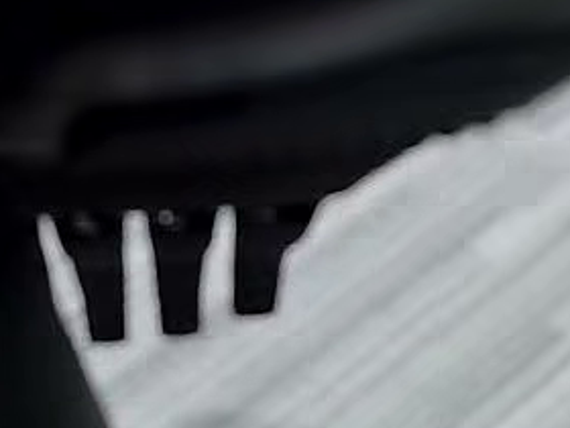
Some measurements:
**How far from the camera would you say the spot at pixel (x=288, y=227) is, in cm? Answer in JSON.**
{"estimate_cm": 11.9}

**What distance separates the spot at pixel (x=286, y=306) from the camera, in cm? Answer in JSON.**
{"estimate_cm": 64.3}

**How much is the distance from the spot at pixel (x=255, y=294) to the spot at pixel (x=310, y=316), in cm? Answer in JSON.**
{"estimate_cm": 50.5}

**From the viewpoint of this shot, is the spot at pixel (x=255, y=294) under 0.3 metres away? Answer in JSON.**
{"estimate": true}

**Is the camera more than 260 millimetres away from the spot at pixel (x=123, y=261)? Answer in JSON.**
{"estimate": false}

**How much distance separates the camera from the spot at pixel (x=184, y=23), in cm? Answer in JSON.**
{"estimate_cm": 6.5}

